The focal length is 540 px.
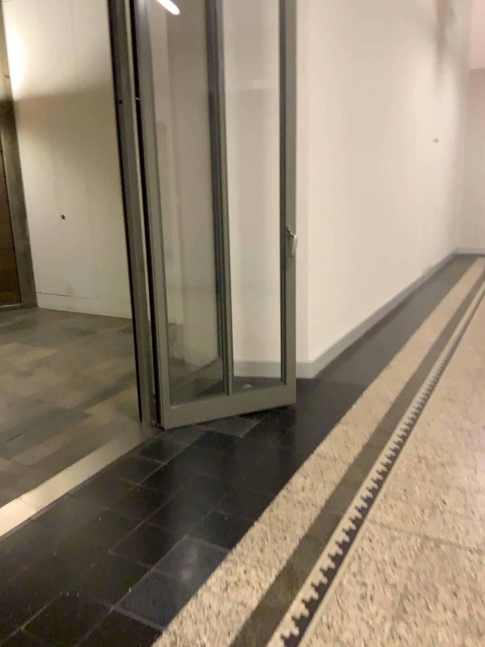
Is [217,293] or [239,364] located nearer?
[217,293]

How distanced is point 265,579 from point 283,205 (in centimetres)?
191

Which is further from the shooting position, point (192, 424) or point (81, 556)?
point (192, 424)

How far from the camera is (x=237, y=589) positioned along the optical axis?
5.80ft

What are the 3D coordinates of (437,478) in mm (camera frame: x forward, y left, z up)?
(2396, -872, -719)

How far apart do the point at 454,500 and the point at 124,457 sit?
1.52 meters

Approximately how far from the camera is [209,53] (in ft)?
8.74

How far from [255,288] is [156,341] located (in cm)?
96

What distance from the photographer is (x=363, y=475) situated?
95.7 inches

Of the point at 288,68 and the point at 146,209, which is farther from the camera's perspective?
the point at 288,68

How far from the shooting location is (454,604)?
169 centimetres

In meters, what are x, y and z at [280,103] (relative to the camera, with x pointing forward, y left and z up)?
(3.09, -0.22, 1.22)

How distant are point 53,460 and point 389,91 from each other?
419cm

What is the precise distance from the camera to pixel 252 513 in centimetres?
218

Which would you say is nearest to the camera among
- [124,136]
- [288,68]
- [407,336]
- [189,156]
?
[124,136]

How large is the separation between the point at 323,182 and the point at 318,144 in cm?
26

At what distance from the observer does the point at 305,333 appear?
3791 mm

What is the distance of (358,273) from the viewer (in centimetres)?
459

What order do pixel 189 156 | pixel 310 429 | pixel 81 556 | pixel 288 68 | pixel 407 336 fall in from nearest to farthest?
pixel 81 556, pixel 310 429, pixel 288 68, pixel 189 156, pixel 407 336

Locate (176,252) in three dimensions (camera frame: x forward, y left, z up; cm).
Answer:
(378, 45, 45)

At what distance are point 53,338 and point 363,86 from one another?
3.42 m

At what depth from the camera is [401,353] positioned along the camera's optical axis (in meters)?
4.09

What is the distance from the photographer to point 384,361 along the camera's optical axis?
156 inches
